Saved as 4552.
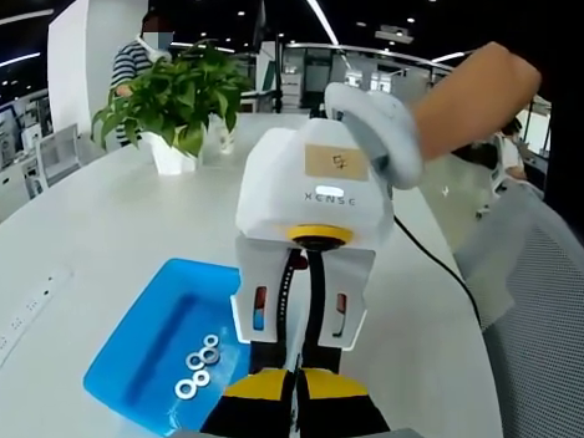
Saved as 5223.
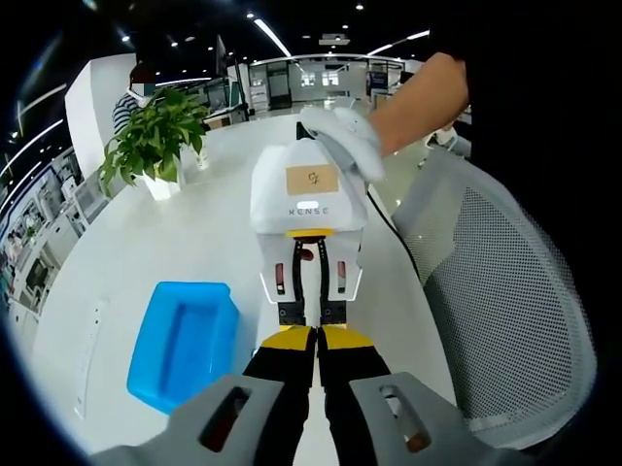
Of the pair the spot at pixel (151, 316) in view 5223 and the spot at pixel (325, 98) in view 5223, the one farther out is the spot at pixel (325, 98) in view 5223.
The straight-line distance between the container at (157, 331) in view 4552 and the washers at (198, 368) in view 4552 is 2.4 in.
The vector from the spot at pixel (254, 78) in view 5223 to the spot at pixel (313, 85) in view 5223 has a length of 69.3 in.
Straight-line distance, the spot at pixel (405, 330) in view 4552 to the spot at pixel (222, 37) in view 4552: 237.0 in.
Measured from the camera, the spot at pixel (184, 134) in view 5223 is 16.7 in away.
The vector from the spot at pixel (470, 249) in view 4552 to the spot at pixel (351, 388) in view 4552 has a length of 14.8 in.
